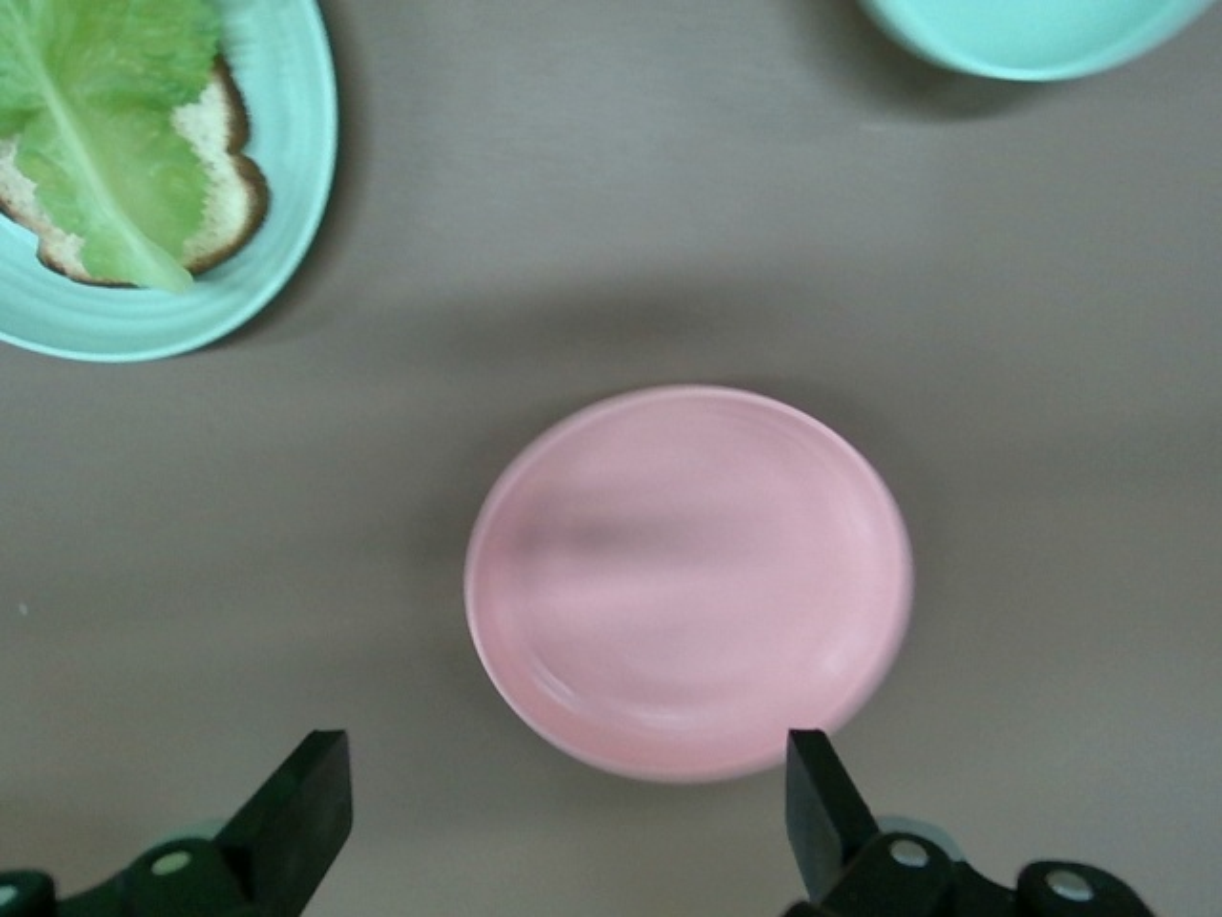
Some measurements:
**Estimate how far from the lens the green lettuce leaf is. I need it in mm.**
252 mm.

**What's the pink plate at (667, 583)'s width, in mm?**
Close to 200 mm.

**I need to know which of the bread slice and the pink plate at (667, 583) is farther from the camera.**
Looks like the pink plate.

